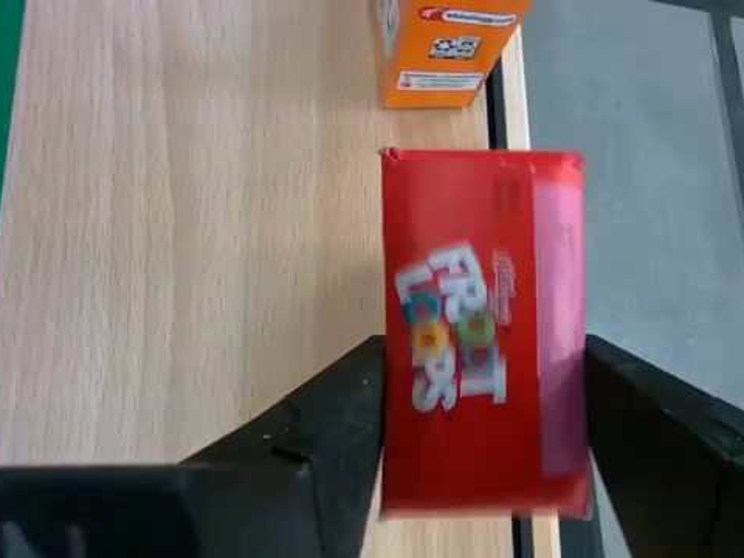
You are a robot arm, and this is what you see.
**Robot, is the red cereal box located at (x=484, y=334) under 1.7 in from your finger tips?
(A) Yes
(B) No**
A

